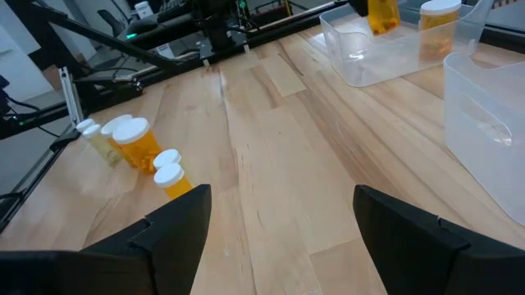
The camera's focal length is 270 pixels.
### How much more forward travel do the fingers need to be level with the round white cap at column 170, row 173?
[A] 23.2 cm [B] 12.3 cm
B

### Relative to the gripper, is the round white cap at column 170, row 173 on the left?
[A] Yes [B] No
A

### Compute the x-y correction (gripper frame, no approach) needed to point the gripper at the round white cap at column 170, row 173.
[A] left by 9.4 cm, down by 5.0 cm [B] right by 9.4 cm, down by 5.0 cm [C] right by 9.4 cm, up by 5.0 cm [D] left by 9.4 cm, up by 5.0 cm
A

